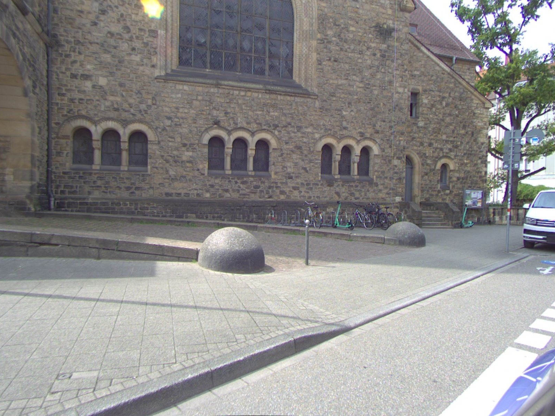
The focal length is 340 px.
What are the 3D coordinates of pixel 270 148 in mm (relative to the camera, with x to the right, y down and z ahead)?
(-312, -2571, 15586)

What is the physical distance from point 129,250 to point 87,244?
815 millimetres

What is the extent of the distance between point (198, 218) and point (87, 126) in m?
5.50

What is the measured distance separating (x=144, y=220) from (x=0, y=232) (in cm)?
561

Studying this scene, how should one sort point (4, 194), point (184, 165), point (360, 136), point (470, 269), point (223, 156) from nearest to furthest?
point (470, 269) → point (4, 194) → point (184, 165) → point (223, 156) → point (360, 136)

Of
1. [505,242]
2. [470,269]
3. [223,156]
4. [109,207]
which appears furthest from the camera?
[223,156]

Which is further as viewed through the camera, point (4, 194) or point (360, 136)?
point (360, 136)

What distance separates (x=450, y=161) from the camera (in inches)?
789

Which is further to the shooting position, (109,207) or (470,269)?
(109,207)

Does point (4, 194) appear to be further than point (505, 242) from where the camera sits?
No

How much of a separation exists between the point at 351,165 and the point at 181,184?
326 inches

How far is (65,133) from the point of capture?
12537 mm

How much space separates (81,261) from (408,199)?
17174 millimetres

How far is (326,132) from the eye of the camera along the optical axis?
16.3 metres

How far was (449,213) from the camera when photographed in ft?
58.0

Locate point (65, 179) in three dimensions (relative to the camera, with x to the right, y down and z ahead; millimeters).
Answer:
(-8092, -1061, 12611)

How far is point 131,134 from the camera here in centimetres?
1375

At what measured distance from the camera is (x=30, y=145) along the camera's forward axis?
425 inches

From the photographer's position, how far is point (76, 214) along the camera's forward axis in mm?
11280

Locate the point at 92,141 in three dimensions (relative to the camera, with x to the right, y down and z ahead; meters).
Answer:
(-7.22, -2.50, 12.96)

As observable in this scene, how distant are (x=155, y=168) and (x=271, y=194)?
5.03m

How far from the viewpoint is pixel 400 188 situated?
17644 mm

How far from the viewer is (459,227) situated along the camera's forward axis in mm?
17050
